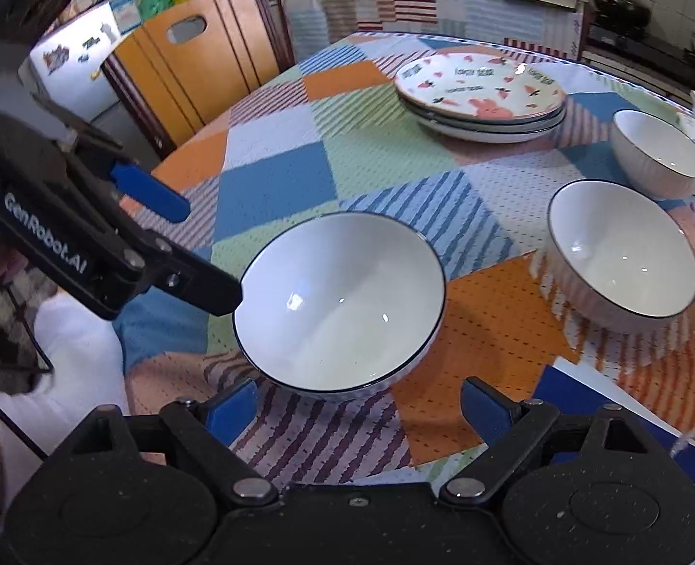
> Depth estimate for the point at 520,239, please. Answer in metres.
It's 0.259 metres away.
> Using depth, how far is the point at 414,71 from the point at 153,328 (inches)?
Looks like 16.1 inches.
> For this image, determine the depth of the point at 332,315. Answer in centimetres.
That's 24.0 centimetres.
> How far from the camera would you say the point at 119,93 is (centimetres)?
About 50.2 centimetres from the camera.
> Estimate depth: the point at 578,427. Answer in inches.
Approximately 3.0 inches.
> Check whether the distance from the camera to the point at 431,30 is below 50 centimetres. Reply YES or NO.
NO
